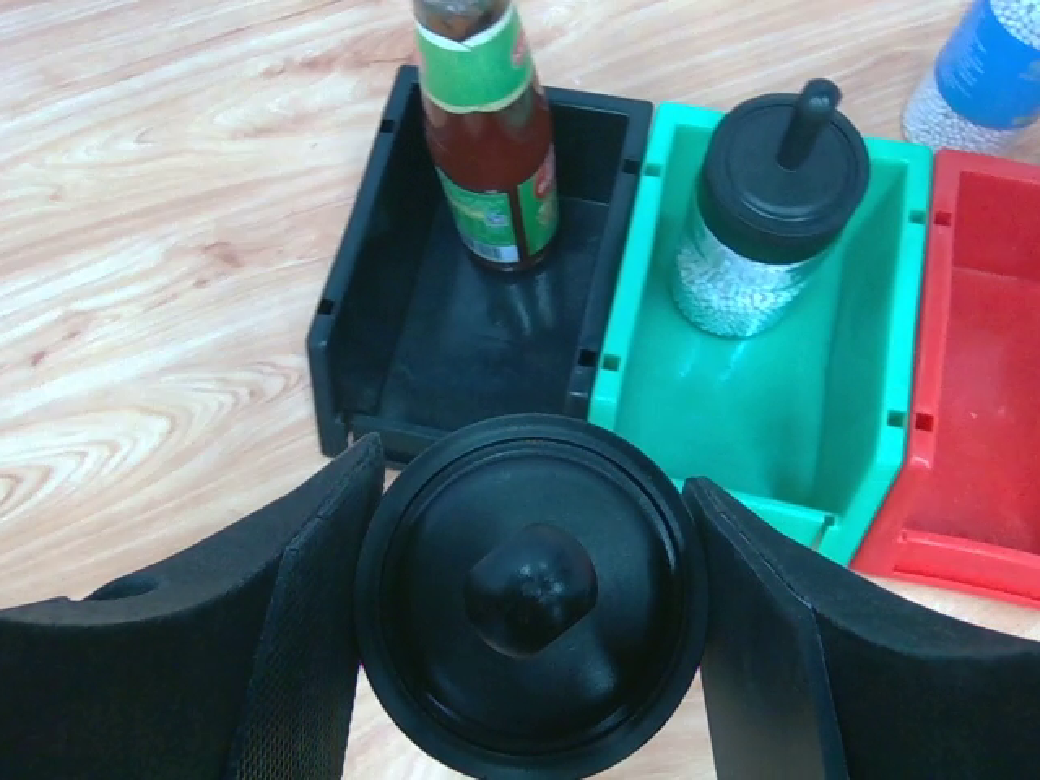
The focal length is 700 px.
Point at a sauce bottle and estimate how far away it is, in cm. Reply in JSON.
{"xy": [488, 109], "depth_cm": 25.4}
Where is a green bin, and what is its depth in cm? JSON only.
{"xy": [764, 413], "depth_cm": 35.1}
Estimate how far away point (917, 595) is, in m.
0.323
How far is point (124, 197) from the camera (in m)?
0.404
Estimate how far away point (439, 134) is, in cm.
27.2
